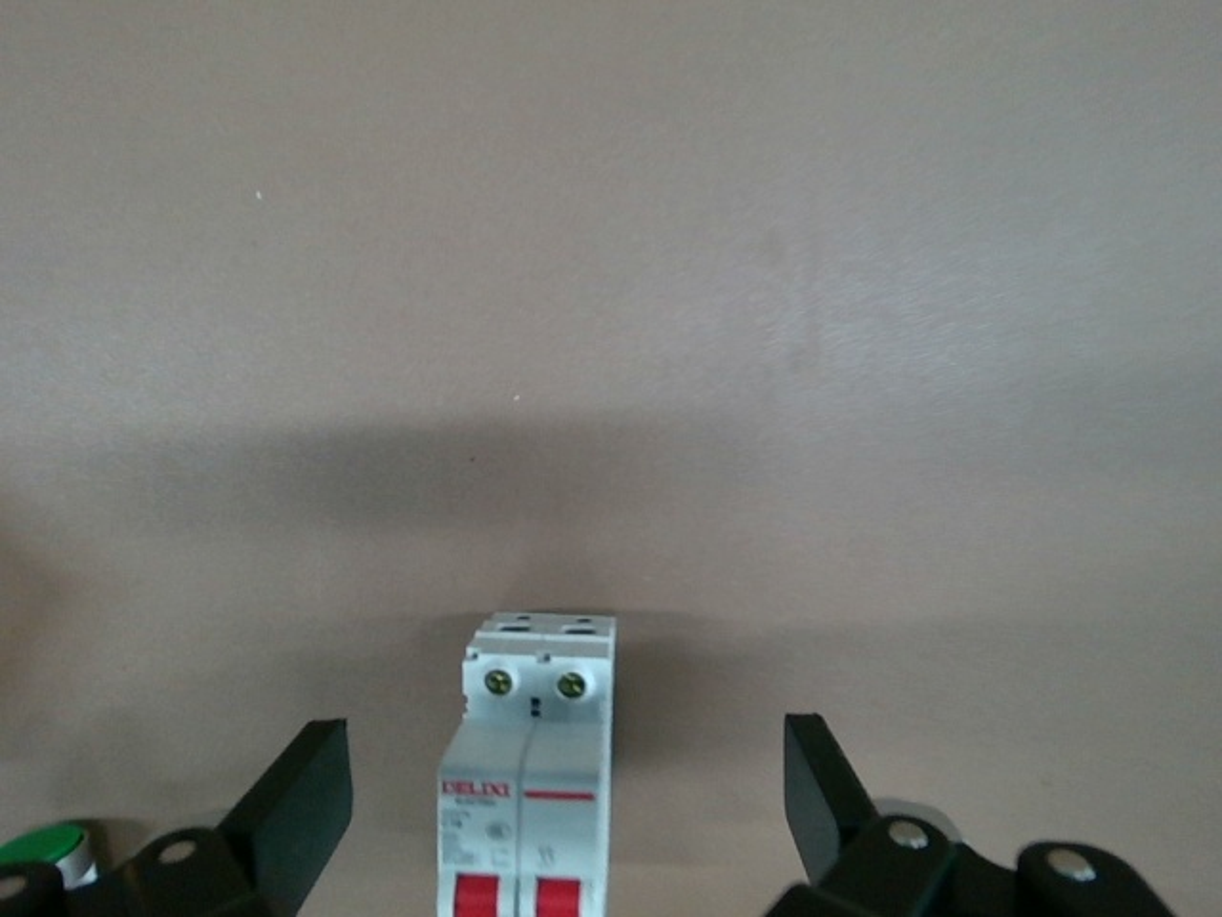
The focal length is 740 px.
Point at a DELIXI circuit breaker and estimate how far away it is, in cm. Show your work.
Position in the image: (524, 782)
Edge pixels: (441, 763), (609, 768)
Span in pixels = sqrt((609 - 441)**2 + (768 - 763)**2) = 168 px
Physical span ~ 3.7 cm
Distance = focal length * physical span / span in pixels = 740 * 3.7 / 168 = 16.3 cm
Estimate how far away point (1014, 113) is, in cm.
20.2
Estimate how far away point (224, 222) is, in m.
0.213
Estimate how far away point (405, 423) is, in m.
0.217
